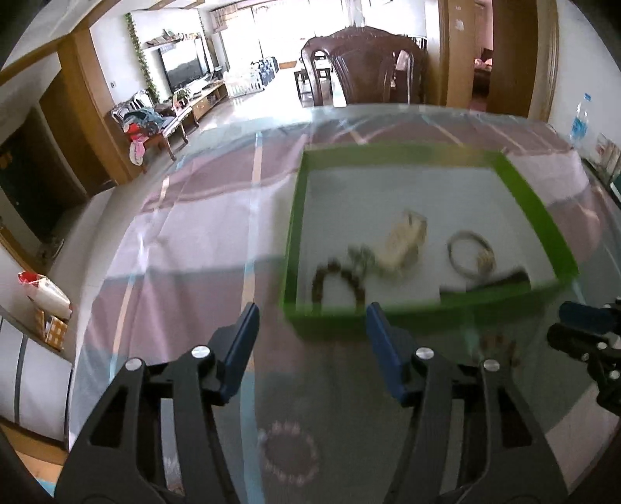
Prompt: Give me the depth of the box seen at (423, 316). Use m.
Response: 0.143

Prompt: If you measured from the camera, would point (309, 325) or point (157, 250) be closer?
Response: point (309, 325)

Prompt: Need depth of point (208, 227) from the camera. Use m.
Response: 0.318

Prompt: Pick the nearer of point (486, 350) and point (181, 279).
Response: point (486, 350)

Prompt: Distance of point (221, 259) from the lens? Use m.
Response: 0.276

Prompt: Find the real distance, not the image one, between the box seen at (423, 316) and point (486, 350). Use m.
Response: 0.103

Prompt: What's the depth to point (239, 213)? Use m.
Response: 0.326

Prompt: I'm wondering how far point (157, 250) is from point (208, 227). Use m.
Response: 0.089

